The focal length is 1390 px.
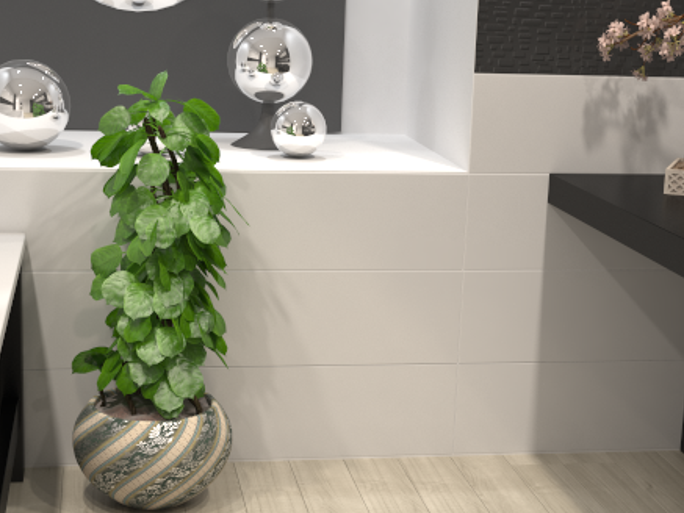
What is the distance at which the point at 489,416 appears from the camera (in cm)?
409

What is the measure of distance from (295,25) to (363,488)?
1.60m

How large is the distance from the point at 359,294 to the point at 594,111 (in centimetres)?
85

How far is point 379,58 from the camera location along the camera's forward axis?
15.3 ft

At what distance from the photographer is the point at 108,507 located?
3623 mm

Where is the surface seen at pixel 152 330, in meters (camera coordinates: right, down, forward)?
(-0.48, 0.19, 3.49)

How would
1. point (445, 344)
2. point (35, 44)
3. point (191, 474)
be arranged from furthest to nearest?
point (35, 44) > point (445, 344) > point (191, 474)

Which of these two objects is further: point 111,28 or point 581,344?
point 111,28

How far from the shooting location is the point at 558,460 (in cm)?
410

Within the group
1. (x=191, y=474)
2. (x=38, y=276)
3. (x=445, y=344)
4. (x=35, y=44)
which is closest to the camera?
(x=191, y=474)

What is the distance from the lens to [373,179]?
388cm

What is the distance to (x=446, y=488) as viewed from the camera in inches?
151

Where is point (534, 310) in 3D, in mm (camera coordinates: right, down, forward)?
(560, 157, 4040)

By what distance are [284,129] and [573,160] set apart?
32.8 inches

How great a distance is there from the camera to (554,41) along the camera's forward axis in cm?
388

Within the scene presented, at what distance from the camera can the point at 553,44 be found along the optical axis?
388 cm

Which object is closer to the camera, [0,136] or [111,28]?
[0,136]

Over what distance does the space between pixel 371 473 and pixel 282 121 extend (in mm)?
1041

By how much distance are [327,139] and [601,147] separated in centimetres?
96

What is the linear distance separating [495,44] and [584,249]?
0.66 m

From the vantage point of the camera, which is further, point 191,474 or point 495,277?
point 495,277

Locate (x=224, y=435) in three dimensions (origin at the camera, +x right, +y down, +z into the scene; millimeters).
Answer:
(-304, 464, 3588)

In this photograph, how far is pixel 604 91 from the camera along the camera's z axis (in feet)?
12.9
